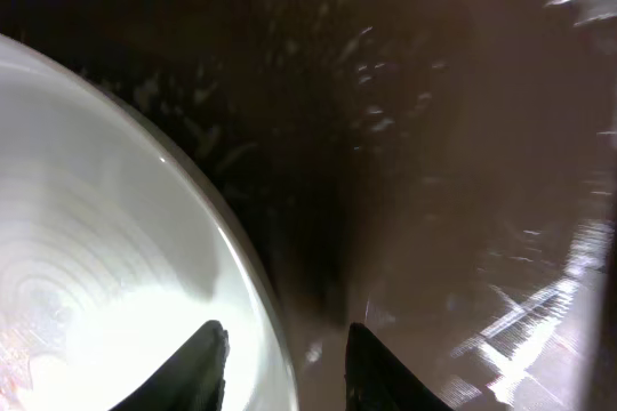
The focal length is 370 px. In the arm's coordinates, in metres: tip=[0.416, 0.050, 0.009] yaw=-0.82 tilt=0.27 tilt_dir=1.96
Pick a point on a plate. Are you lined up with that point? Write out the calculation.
Plate: at (86, 250)
Spot straight below the gripper: (291, 314)
Offset right in the picture ≈ -0.067 m
Offset up in the picture ≈ 0.012 m
Picture right, in the arm's axes = (cos(yaw), sin(yaw)) = (cos(-0.82), sin(-0.82)) = (0.682, -0.731)
Picture up, in the arm's axes = (-sin(yaw), cos(yaw)) = (0.731, 0.682)
Move = offset right × picture right + offset up × picture up = -0.067 × (0.682, -0.731) + 0.012 × (0.731, 0.682) = (-0.037, 0.057) m
New position = tip + move = (0.416, 0.050) + (-0.037, 0.057) = (0.379, 0.107) m
Length of the move = √((-0.037)² + 0.057²) = 0.068 m
Lined up (within 0.02 m)? 0.068 ≥ 0.02, so no
